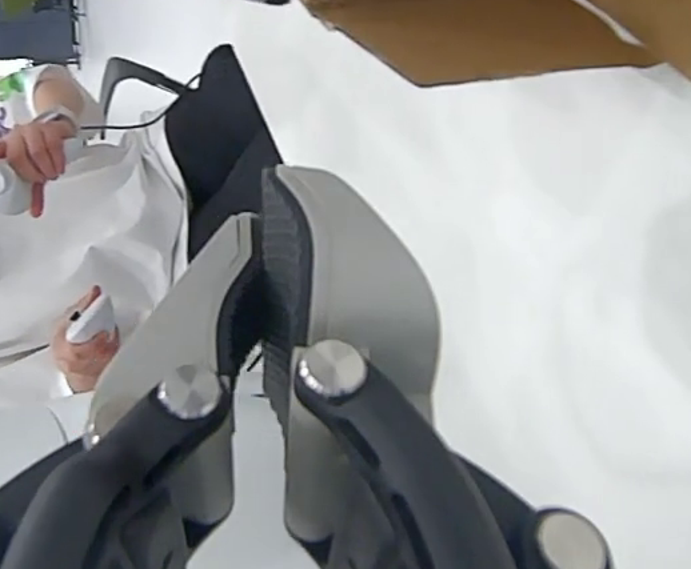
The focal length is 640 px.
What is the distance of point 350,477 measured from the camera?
8.3 centimetres

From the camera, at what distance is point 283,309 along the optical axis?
0.348ft

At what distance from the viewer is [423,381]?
9.6 cm

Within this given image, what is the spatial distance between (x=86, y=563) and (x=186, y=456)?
0.017 meters

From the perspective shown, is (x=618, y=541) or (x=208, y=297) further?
(x=618, y=541)

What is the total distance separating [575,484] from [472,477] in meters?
0.157

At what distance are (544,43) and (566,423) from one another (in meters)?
0.127

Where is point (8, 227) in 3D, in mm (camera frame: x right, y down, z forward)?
(-462, -80, 820)

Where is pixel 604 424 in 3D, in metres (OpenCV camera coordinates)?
(0.077, 0.041, 0.201)

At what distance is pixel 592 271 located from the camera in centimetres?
19.0

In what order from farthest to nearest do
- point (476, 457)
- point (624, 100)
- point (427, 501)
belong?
point (476, 457), point (624, 100), point (427, 501)

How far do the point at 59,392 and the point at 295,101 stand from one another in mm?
656

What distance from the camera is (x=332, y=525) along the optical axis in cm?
9.0

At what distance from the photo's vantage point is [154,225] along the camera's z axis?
85.8 centimetres

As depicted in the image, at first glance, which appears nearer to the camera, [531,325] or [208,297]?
[208,297]

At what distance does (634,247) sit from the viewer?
17.3cm

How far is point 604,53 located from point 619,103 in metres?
0.021

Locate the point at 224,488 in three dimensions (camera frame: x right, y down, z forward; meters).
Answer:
(-0.017, 0.027, 0.089)

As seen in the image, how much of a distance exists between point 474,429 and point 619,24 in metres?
0.174

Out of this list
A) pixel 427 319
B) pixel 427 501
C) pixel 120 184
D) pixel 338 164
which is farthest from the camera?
pixel 120 184

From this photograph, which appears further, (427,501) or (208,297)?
(208,297)

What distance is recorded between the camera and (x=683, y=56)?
0.144 metres

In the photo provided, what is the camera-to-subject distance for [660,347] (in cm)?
17.3
